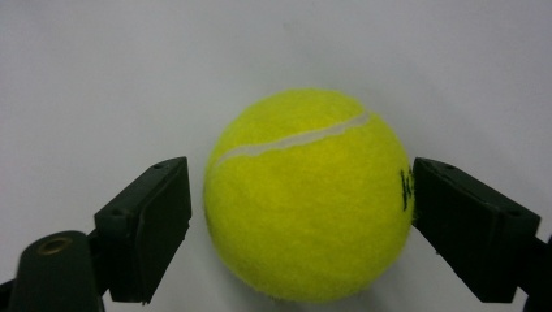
In this image, the depth of the spot at pixel x=103, y=129 is roughly 136 mm.
The camera sees the spot at pixel x=98, y=46 at a depth of 148 mm.
In this image, the depth of the spot at pixel x=168, y=64 is roughly 145 mm.
In this image, the depth of the spot at pixel x=499, y=247 is roughly 62 mm.
The camera's distance to the spot at pixel x=246, y=52 comes out to 147 mm.
From where the picture was taken, the spot at pixel x=111, y=148 is about 133 mm away.
A string stretched from the spot at pixel x=393, y=47 to the spot at pixel x=168, y=64 would measure 117 mm.
The distance from the camera to the spot at pixel x=393, y=47 is 147 mm.
